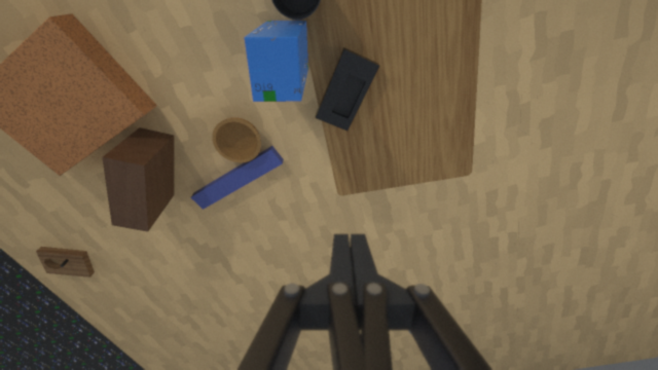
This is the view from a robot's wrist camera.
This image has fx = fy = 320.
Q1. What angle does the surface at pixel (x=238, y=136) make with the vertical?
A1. 90°

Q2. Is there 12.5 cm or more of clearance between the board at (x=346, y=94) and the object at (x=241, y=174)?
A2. No

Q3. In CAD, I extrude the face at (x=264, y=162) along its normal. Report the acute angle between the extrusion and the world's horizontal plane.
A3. 90°

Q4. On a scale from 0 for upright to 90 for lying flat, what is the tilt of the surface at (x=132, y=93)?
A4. 0°

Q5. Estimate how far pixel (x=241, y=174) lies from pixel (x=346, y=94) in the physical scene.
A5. 18.9 cm

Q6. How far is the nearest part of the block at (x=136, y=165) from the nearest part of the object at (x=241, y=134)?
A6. 6.0 cm

